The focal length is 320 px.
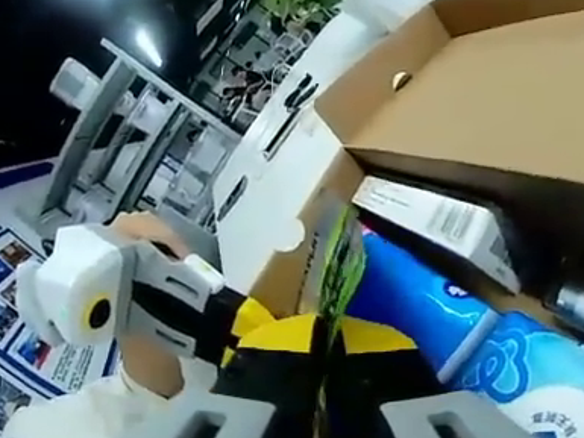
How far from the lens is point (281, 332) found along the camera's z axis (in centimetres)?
9.9

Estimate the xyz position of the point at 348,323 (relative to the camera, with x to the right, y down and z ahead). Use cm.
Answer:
(1.8, 3.6, 10.3)

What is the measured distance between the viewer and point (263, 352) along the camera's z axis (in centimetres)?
8.9

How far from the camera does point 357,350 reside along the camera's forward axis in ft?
0.288

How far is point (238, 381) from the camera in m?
0.076

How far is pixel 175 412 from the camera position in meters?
0.058

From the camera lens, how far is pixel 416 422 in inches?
2.15

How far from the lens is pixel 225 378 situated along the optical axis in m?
0.077

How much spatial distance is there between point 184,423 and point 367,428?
0.130ft

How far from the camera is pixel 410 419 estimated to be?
0.056 m

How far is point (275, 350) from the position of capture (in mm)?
90

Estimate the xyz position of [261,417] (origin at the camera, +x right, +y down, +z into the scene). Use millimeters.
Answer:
(-7, 44, 60)

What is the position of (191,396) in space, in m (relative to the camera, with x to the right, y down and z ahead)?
(-0.024, 0.042, 0.064)
